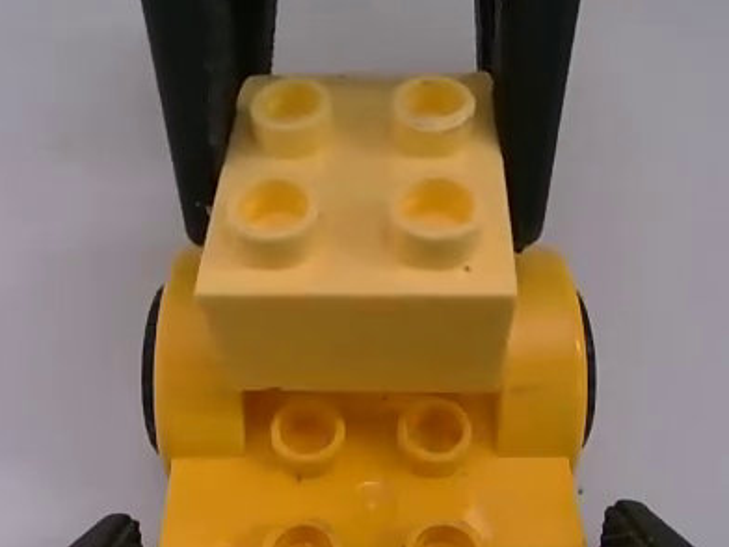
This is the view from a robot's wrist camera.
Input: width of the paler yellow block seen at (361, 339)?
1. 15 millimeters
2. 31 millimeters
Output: 2. 31 millimeters
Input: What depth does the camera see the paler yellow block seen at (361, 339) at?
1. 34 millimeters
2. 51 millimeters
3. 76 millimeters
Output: 3. 76 millimeters
